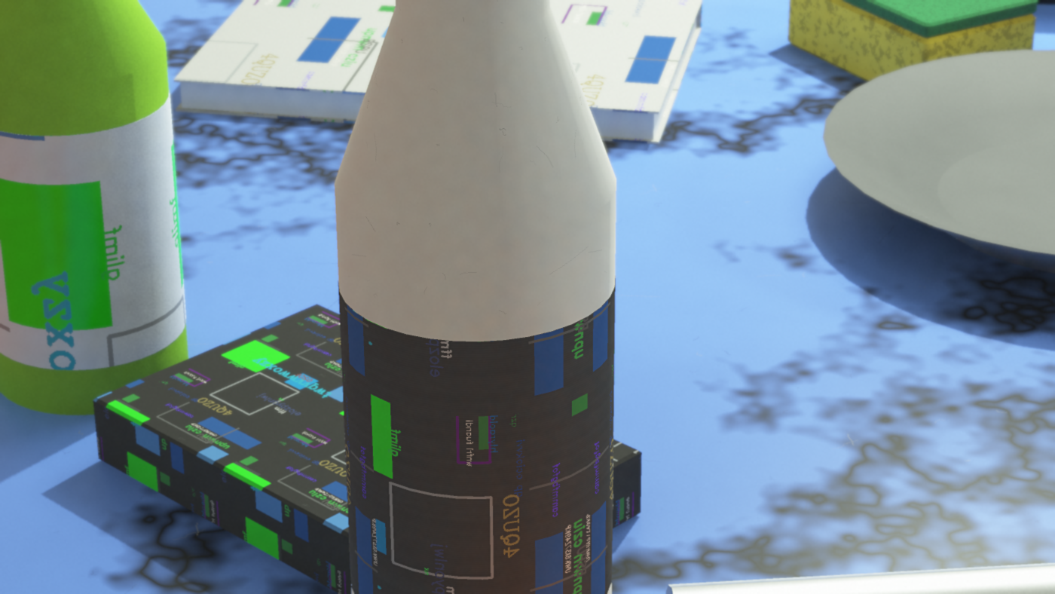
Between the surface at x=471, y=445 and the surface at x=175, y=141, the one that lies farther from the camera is the surface at x=175, y=141.
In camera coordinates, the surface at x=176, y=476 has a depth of 66.8 cm.
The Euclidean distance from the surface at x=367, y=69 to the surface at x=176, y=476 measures 30.3 cm.
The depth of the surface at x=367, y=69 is 93.7 cm.
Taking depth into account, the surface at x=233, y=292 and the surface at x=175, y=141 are 13.3 cm apart.
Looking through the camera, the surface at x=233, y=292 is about 79.2 cm away.
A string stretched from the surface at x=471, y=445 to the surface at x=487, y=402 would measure 1.1 cm.
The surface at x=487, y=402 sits 51.3 cm from the camera.
